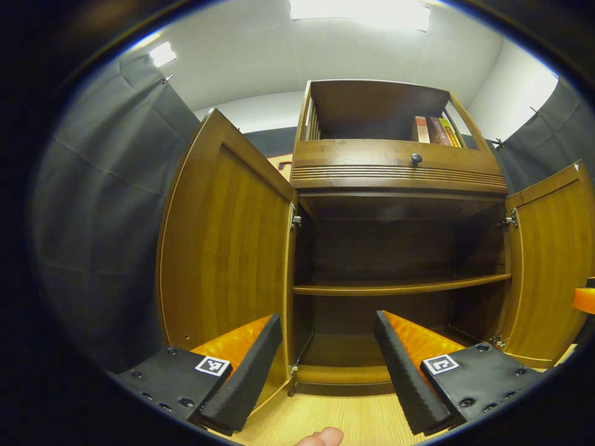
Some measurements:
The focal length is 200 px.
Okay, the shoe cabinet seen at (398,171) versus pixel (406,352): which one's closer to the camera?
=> pixel (406,352)
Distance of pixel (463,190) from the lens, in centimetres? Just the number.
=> 31
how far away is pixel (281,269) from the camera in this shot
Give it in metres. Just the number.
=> 0.34
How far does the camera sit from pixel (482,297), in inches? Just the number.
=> 13
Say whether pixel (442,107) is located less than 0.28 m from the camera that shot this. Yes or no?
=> No.
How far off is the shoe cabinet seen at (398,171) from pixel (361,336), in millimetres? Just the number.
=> 642
